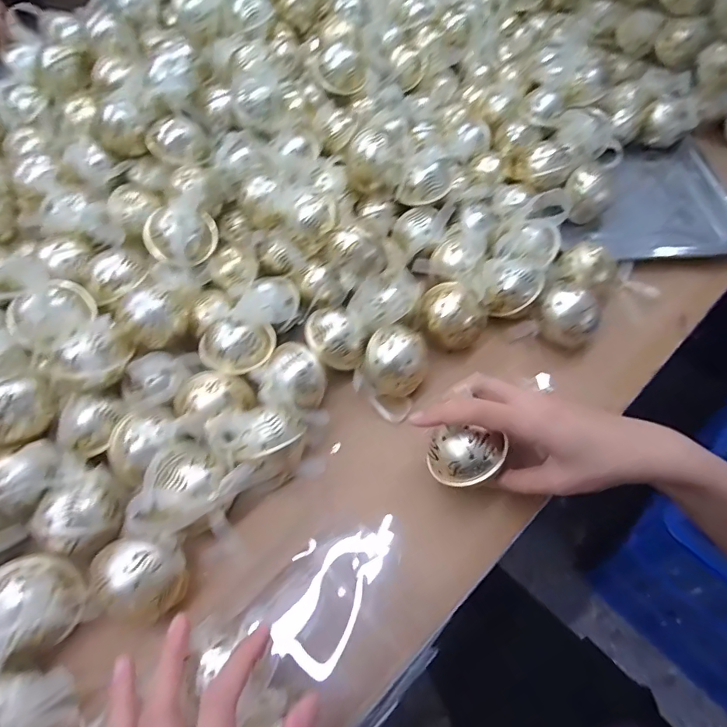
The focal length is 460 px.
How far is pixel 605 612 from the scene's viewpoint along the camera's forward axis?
100.6 centimetres

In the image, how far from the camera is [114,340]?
0.358m

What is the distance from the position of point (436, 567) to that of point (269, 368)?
0.216 meters

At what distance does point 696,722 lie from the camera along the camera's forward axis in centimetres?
90.4

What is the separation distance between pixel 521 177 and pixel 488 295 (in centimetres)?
17.0

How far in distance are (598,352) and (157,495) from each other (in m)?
0.394

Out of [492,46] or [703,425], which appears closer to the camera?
[492,46]

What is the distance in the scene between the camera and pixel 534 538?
1.090 m

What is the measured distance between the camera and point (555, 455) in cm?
30.6

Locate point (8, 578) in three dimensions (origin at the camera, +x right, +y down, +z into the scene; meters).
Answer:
(-0.225, 0.136, 0.295)

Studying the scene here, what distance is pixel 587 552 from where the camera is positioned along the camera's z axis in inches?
40.71

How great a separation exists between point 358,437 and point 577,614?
942 millimetres

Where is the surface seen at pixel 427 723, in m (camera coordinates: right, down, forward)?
(0.091, 0.513, 0.663)

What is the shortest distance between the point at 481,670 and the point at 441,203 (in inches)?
18.19

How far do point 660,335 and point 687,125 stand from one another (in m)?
0.312

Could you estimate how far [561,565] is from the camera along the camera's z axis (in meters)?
1.062

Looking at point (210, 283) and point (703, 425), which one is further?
point (703, 425)

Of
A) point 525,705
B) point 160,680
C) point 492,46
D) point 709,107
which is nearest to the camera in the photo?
point 160,680

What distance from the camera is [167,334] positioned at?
38.0 centimetres

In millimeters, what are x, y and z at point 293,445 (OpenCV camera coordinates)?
(-53, 62, 350)

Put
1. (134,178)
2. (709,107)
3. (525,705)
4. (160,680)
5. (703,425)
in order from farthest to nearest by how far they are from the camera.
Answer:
(703,425) > (709,107) > (134,178) > (525,705) > (160,680)

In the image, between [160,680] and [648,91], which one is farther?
[648,91]

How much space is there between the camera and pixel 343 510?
387mm
